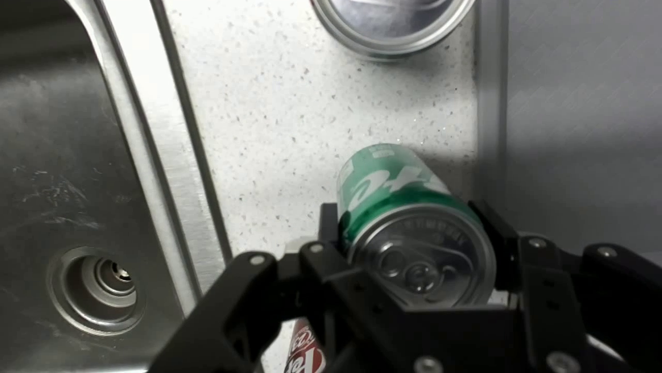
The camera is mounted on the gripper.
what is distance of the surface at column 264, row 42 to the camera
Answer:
about 22.0 cm
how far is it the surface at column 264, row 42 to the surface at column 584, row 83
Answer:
about 18.5 cm
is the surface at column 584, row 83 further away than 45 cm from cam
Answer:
no
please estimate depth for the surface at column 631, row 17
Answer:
about 20.3 cm
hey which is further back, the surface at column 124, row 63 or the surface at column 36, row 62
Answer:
the surface at column 36, row 62
